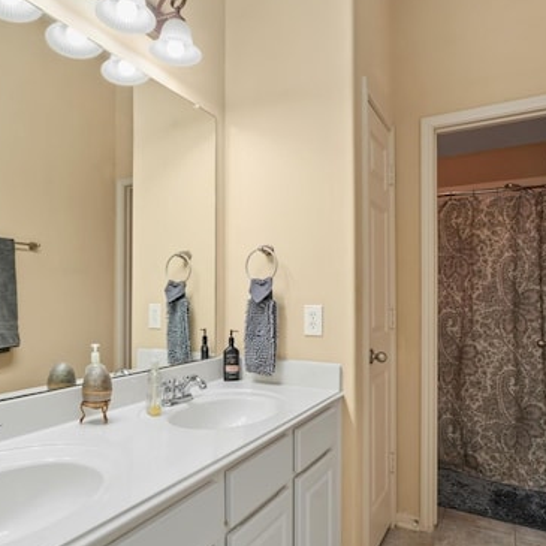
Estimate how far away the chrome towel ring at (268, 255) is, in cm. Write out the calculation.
Opposite edges: (271, 245), (271, 277)
True size ≈ 13.4 cm
Apparent size = 277 - 245 = 32 px
Focal length ≈ 470 px
Distance = focal length * true size / apparent size = 470 * 13.4 / 32 = 196.8 cm
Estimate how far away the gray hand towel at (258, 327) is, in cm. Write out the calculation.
Opposite edges: (261, 278), (261, 376)
True size ≈ 39.6 cm
Apparent size = 376 - 278 = 98 px
Distance = focal length * true size / apparent size = 470 * 39.6 / 98 = 189.9 cm
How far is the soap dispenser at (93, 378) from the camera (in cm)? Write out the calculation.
Opposite edges: (90, 345), (82, 423)
True size ≈ 21.7 cm
Apparent size = sqrt((90 - 82)^2 + (423 - 345)^2) = 78 px
Distance = focal length * true size / apparent size = 470 * 21.7 / 78 = 130.8 cm
